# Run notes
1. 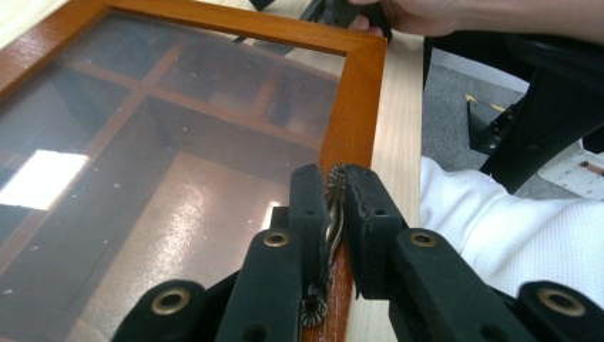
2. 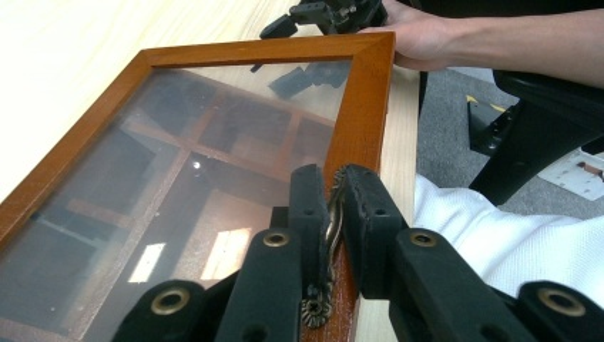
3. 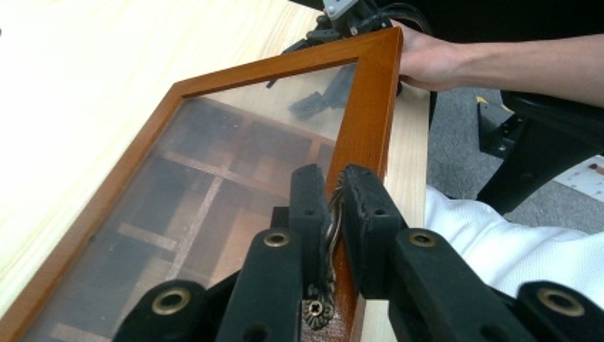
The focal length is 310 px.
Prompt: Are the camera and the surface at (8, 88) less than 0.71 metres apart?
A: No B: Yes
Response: B: Yes

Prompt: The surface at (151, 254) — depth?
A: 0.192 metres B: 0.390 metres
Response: A: 0.192 metres

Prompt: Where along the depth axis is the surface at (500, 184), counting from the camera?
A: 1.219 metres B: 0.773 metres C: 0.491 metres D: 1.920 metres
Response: C: 0.491 metres

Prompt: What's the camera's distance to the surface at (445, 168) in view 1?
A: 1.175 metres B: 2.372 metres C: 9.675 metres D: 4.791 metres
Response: A: 1.175 metres

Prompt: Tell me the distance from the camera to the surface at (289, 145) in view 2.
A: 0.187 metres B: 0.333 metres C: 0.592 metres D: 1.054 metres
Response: A: 0.187 metres

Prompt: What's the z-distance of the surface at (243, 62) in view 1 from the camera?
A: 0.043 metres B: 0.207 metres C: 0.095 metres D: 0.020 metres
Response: B: 0.207 metres

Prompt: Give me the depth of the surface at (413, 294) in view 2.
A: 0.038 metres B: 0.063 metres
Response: B: 0.063 metres

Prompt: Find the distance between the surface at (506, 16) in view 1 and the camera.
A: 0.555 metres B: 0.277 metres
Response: B: 0.277 metres

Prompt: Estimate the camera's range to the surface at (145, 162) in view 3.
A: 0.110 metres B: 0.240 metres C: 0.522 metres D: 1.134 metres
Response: B: 0.240 metres

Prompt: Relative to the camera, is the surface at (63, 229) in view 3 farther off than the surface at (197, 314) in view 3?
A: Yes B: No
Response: A: Yes

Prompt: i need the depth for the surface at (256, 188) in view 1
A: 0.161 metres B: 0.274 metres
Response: A: 0.161 metres

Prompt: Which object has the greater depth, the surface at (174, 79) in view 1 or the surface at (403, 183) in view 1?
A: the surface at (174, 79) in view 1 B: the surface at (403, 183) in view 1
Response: B: the surface at (403, 183) in view 1

